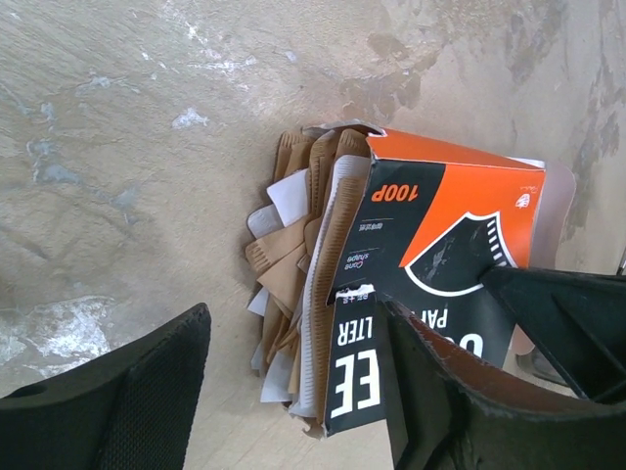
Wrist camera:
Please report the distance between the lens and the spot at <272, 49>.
17.0 cm
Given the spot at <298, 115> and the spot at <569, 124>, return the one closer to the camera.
The spot at <298, 115>
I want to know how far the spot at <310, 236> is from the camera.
18.1 cm
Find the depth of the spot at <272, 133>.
18.0 cm
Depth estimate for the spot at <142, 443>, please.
8.7 cm
